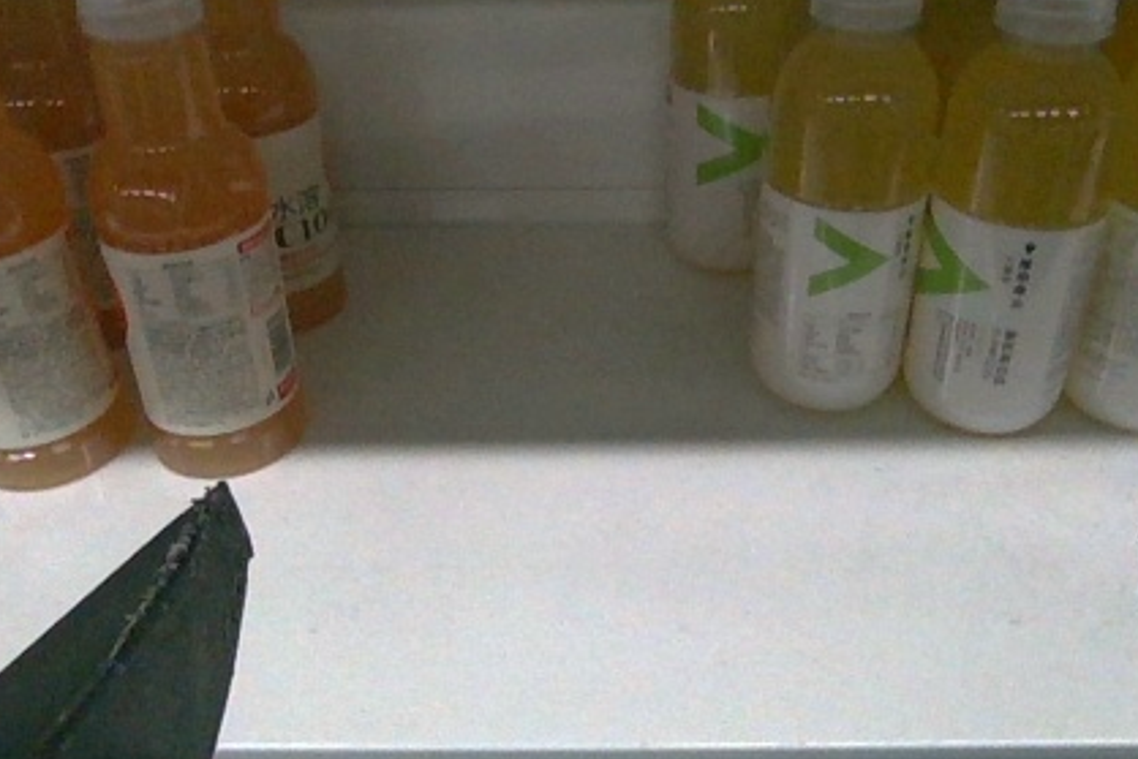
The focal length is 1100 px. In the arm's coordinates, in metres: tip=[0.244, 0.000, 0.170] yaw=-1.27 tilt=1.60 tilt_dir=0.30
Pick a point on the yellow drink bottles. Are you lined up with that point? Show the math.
Yellow drink bottles: at (1003, 189)
Spot straight below the gripper: below the picture
Gap right in the picture ~ 0.142 m
Gap up in the picture ~ 0.289 m
Picture right, in the arm's axes = (cos(yaw), sin(yaw)) = (cos(-1.27), sin(-1.27)) = (0.296, -0.955)
Picture up, in the arm's axes = (-sin(yaw), cos(yaw)) = (0.955, 0.296)
Move = gap right * picture right + gap up * picture up = 0.142 * (0.296, -0.955) + 0.289 * (0.955, 0.296) = (0.318, -0.050) m
New position = tip + move = (0.244, 0.000) + (0.318, -0.050) = (0.562, -0.050) m
Length of the move = sqrt(0.318**2 + (-0.050)**2) = 0.322 m
Lined up (within 0.02 m)? 0.322 >= 0.02, so no
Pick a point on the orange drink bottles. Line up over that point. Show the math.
Orange drink bottles: at (53, 218)
Spot straight below the gripper: below the picture
Gap right in the picture ~ -0.202 m
Gap up in the picture ~ 0.284 m
Picture right, in the arm's axes = (cos(yaw), sin(yaw)) = (cos(-1.27), sin(-1.27)) = (0.296, -0.955)
Picture up, in the arm's axes = (-sin(yaw), cos(yaw)) = (0.955, 0.296)
Move = gap right * picture right + gap up * picture up = -0.202 * (0.296, -0.955) + 0.284 * (0.955, 0.296) = (0.211, 0.277) m
New position = tip + move = (0.244, 0.000) + (0.211, 0.277) = (0.455, 0.277) m
Length of the move = sqrt(0.211**2 + 0.277**2) = 0.348 m
Lined up before moving (within 0.02 m)? 0.348 >= 0.02, so no
